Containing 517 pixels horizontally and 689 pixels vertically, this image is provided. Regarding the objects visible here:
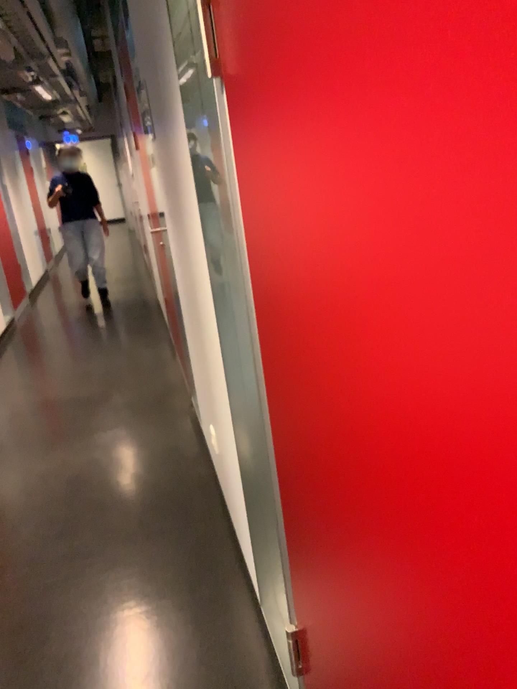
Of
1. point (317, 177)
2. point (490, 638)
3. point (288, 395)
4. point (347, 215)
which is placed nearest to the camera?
point (490, 638)

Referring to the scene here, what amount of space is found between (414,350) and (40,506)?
2.59 metres

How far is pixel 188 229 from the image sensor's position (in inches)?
66.2

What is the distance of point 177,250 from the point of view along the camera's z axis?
191cm

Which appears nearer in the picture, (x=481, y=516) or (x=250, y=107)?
(x=481, y=516)

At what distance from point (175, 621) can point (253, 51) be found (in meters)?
1.74

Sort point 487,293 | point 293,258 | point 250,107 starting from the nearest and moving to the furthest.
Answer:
point 487,293
point 293,258
point 250,107

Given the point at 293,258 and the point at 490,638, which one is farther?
the point at 293,258

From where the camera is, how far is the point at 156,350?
4.74 metres

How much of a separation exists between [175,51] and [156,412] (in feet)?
8.08

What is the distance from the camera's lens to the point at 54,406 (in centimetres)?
374

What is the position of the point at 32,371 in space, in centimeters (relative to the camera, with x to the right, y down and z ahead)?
(-172, 26, 444)

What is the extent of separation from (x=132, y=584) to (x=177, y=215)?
1.30m

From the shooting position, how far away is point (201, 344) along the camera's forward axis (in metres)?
2.13

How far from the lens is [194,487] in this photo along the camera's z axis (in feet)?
8.49

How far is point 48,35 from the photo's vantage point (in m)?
3.49

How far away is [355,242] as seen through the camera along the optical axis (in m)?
0.48

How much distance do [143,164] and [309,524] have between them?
3498 mm

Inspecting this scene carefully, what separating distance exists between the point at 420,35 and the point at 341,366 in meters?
0.32

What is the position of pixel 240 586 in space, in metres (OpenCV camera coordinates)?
(-0.06, 0.85, 1.97)

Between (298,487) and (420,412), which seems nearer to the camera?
(420,412)

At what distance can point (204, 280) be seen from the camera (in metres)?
1.79

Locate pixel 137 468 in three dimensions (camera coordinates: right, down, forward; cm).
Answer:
(-59, 64, 283)
